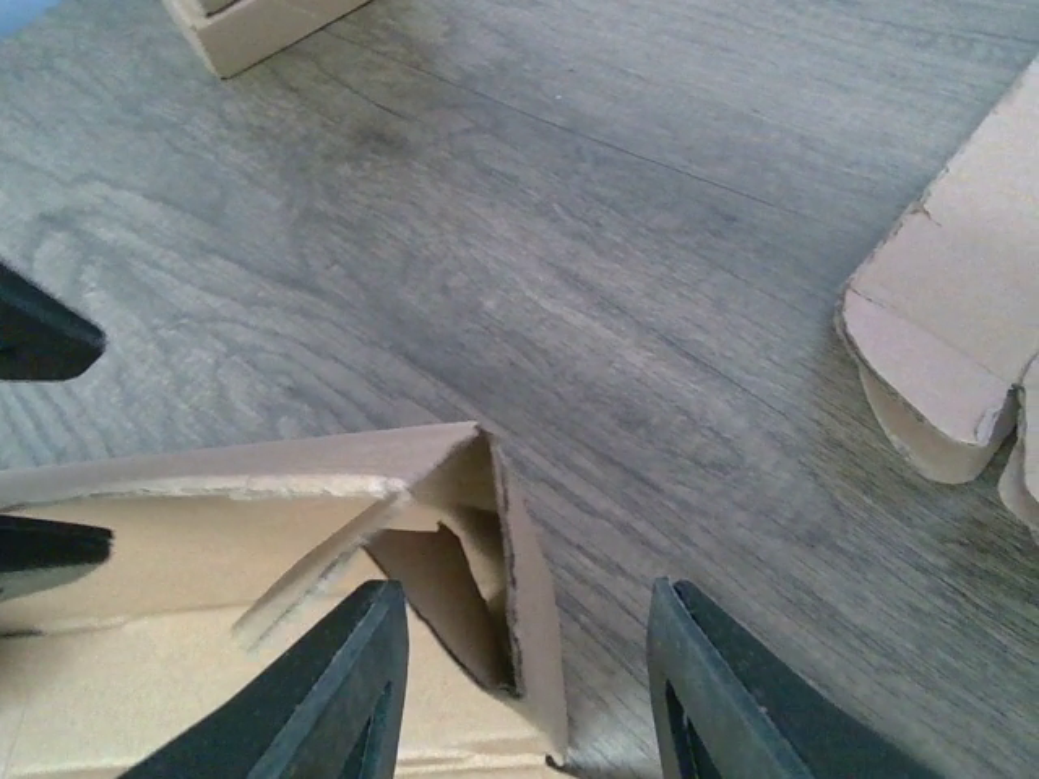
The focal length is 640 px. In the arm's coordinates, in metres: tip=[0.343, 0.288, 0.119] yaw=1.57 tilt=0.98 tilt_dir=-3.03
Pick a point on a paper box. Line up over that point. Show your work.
Paper box: at (81, 718)
Going straight down, the gripper lands at: (583, 689)
Gap right in the image ≈ -0.164 m
Gap up in the image ≈ -0.008 m
Image right, in the arm's axes = (cos(yaw), sin(yaw)) = (cos(1.57), sin(1.57)) = (0.001, 1.000)
Image up, in the arm's axes = (-sin(yaw), cos(yaw)) = (-1.000, 0.001)
Move = gap right * image right + gap up * image up = -0.164 * (0.001, 1.000) + (-0.008) * (-1.000, 0.001) = (0.008, -0.164) m
Goal = tip + move = (0.343, 0.288) + (0.008, -0.164) = (0.351, 0.124) m
Distance to move = sqrt(0.008^2 + (-0.164)^2) = 0.164 m
Lined up before the move (within 0.02 m)? 0.164 >= 0.02, so no
